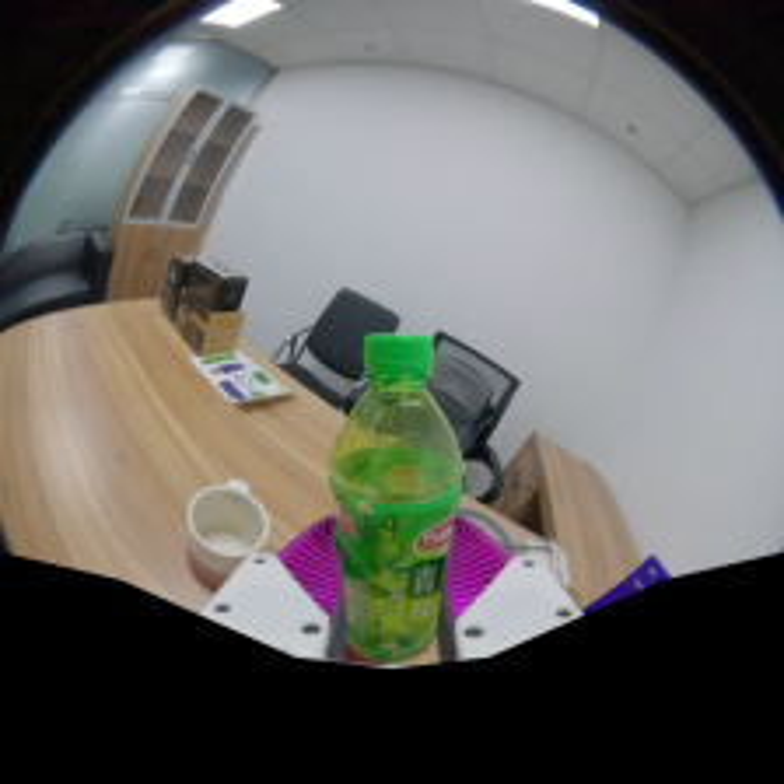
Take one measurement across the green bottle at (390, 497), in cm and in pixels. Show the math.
True span ~ 4.0 cm
Endpoints: (337, 497), (456, 497)
Span in the image = 456 - 337 = 119 px
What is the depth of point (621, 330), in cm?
122.8
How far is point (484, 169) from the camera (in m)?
1.259
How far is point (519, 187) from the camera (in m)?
1.228
